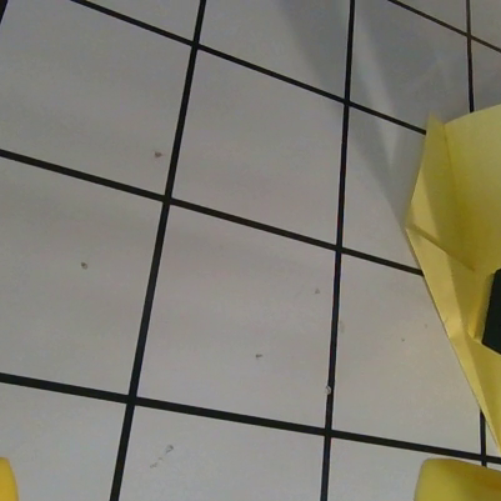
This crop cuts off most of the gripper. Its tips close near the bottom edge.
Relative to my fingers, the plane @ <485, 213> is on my right.
